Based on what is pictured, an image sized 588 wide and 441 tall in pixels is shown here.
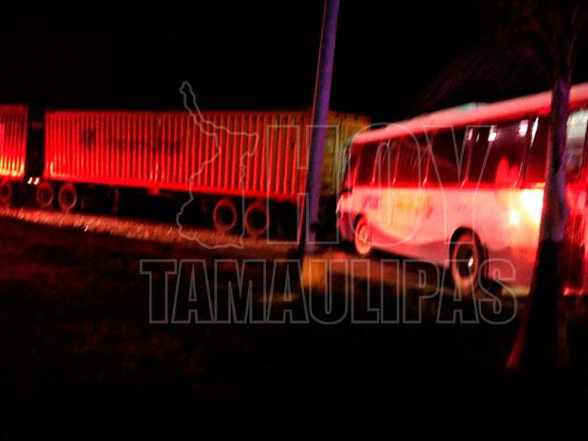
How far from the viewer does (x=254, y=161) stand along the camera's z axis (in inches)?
644

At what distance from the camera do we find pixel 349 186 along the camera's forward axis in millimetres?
13227

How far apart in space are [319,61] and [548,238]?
14.9 ft

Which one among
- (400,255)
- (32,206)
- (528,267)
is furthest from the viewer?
(32,206)

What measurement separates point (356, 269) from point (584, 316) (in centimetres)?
406

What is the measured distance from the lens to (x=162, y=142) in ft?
59.9

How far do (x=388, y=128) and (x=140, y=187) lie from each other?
366 inches

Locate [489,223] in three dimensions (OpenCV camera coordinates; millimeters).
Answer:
(2542, 42, 8924)

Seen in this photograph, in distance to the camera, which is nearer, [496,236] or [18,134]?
[496,236]

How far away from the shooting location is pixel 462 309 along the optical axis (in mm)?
8105

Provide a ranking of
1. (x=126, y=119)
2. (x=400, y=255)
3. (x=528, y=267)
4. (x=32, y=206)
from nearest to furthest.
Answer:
(x=528, y=267) < (x=400, y=255) < (x=126, y=119) < (x=32, y=206)

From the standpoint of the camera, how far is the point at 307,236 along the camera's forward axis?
840cm

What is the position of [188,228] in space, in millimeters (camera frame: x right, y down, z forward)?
(-2567, 202, 17412)

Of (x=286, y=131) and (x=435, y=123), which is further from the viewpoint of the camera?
(x=286, y=131)

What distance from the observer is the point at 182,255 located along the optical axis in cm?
1165

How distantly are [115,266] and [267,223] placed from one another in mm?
6037

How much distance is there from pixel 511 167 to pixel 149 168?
39.0ft

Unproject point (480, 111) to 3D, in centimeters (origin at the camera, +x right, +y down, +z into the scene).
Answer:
(259, -152, 956)

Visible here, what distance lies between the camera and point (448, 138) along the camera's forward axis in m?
10.1

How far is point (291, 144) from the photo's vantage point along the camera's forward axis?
613 inches

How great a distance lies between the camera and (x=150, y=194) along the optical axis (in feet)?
62.6

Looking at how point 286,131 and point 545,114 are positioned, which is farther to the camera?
point 286,131

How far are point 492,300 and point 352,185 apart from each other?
4.95 meters
